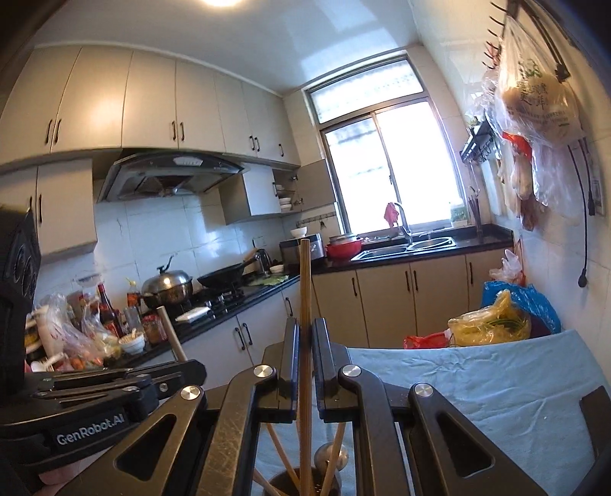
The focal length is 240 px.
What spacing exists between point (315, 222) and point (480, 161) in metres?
1.612

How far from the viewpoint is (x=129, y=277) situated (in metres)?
1.122

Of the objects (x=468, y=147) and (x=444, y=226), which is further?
(x=444, y=226)

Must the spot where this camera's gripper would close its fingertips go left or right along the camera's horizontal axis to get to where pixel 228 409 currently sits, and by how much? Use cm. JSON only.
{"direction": "left", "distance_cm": 2.3}

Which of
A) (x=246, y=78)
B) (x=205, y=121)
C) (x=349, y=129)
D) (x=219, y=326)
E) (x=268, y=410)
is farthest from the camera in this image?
(x=349, y=129)

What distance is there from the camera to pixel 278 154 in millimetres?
1889

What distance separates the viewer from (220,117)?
136.3 cm

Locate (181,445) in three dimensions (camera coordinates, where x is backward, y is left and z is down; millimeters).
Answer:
(-42, 32, 49)

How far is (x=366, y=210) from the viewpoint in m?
2.119

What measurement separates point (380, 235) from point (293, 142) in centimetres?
125.4

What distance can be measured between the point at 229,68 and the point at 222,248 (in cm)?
158.2

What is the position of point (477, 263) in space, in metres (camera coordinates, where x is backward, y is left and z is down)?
(-1.114, -1.057, -0.002)

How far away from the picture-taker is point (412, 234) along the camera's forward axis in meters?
1.806

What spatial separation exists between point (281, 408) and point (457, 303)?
154.7 cm

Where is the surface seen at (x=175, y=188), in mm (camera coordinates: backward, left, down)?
(-1240, 777, -463)

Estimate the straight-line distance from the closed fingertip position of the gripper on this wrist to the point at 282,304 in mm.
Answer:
1346

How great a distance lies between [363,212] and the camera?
2.136 meters

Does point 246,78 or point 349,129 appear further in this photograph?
point 349,129

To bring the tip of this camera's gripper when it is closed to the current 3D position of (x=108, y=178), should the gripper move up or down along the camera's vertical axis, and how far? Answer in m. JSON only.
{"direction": "up", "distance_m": 0.448}

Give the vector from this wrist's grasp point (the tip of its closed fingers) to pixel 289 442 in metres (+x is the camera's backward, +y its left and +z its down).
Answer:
(-0.201, 0.022, 0.284)

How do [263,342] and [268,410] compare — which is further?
[263,342]

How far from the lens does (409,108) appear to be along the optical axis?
63.35 inches

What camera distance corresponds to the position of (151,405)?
68mm

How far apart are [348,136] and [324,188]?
606 millimetres

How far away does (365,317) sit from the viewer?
63.49 inches

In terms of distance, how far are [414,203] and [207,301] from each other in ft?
5.827

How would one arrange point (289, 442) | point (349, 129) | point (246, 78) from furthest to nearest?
1. point (349, 129)
2. point (246, 78)
3. point (289, 442)
